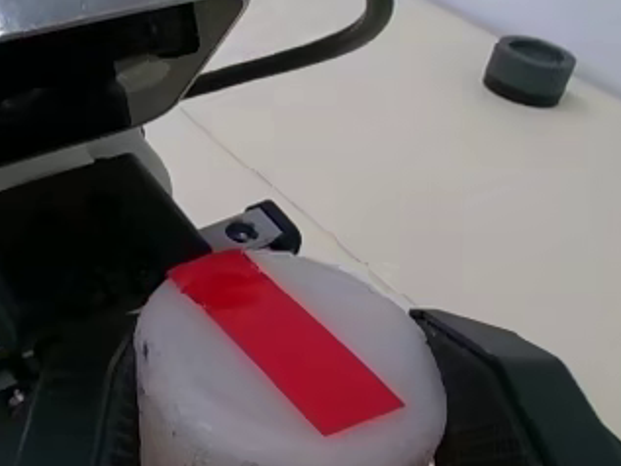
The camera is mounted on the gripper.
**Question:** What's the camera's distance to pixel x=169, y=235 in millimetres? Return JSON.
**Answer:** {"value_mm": 137}

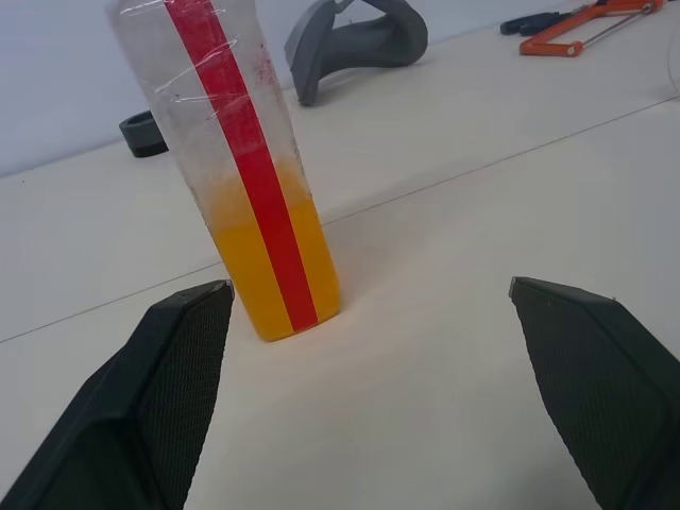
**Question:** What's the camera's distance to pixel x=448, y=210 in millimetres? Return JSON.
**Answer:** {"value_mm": 229}

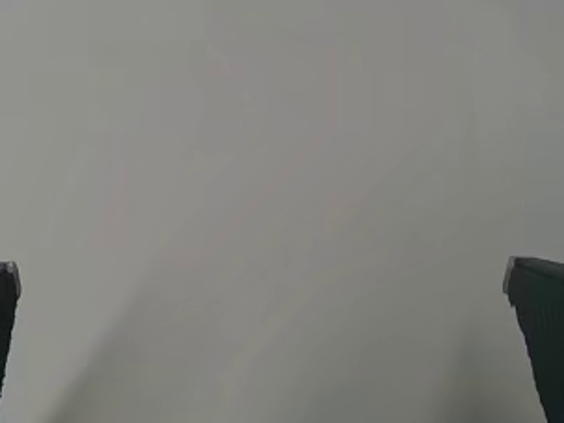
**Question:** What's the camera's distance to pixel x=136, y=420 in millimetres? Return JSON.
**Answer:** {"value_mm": 135}

